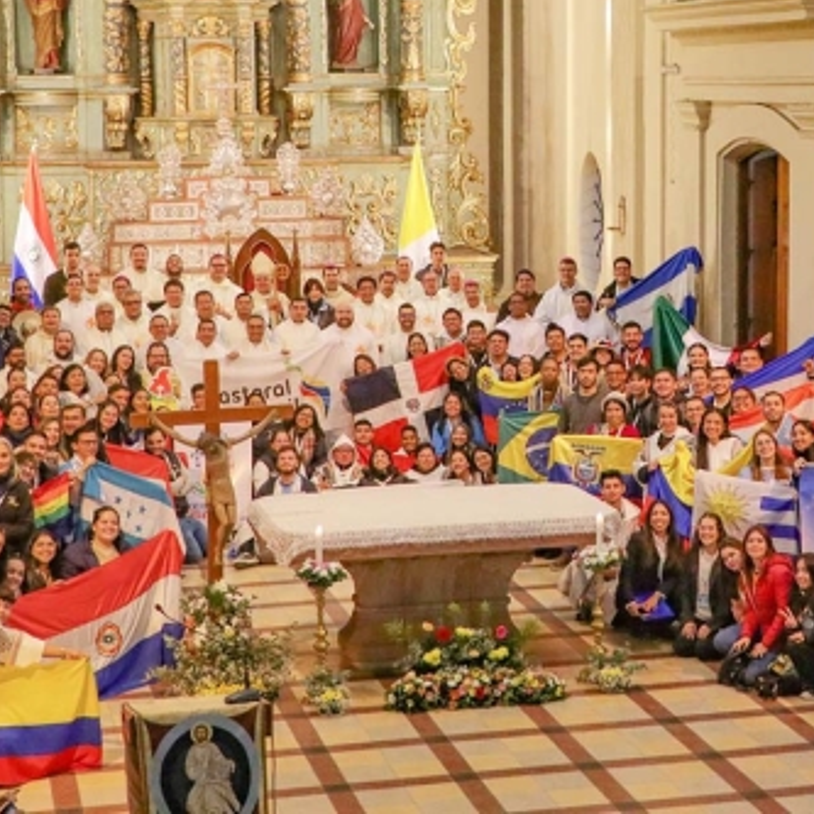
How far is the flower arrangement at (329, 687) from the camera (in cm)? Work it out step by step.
Edge pixels: (326, 666), (326, 714)
Physical size ≈ 28.4 cm
Apparent size = 714 - 666 = 48 px
Focal length ≈ 2430 px
Distance = focal length * physical size / apparent size = 2430 * 28.4 / 48 = 1437.8 cm
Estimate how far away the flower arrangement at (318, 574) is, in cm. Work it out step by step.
Edge pixels: (295, 571), (346, 578)
Physical size ≈ 30.4 cm
Apparent size = sqrt((346 - 295)^2 + (578 - 571)^2) = 51 px
Distance = focal length * physical size / apparent size = 2430 * 30.4 / 51 = 1448.5 cm
